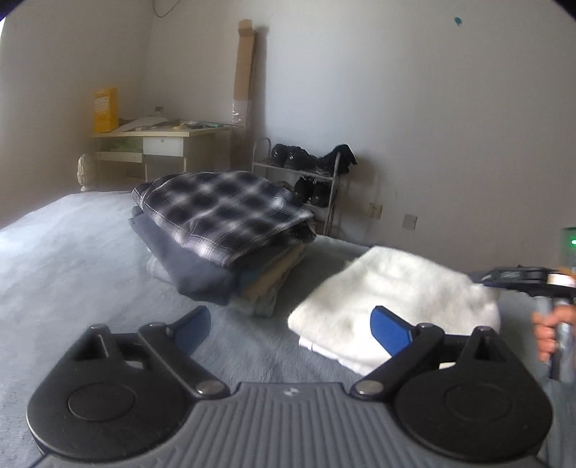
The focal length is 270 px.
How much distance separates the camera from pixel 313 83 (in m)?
1.310

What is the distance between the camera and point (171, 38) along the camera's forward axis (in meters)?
1.349

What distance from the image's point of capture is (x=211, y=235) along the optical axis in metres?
0.331

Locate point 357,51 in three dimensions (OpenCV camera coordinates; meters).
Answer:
(0.377, -1.087, 1.168)

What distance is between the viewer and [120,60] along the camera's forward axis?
1247mm

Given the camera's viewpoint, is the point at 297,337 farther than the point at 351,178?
No

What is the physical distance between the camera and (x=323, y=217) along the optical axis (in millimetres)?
1488

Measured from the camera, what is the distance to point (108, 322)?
0.314m

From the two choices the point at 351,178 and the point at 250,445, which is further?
the point at 351,178

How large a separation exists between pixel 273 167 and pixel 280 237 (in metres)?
1.059

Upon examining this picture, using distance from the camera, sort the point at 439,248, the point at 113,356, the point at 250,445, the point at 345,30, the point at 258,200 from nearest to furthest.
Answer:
the point at 250,445 → the point at 113,356 → the point at 258,200 → the point at 345,30 → the point at 439,248

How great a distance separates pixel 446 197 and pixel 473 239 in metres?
0.325

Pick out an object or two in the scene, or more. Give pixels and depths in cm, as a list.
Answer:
- grey-blue bed cover (72,259): 42.2 cm
- tall cardboard tube (245,68): 134.0 cm
- small desk (162,144): 120.2 cm
- folded white fluffy garment (400,302): 31.7 cm

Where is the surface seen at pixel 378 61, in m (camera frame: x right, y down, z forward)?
(0.489, -1.022, 1.158)

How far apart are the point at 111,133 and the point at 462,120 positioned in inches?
78.84

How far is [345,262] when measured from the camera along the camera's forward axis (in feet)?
1.795

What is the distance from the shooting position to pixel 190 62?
140.4 centimetres

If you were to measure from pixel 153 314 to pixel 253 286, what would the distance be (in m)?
0.157
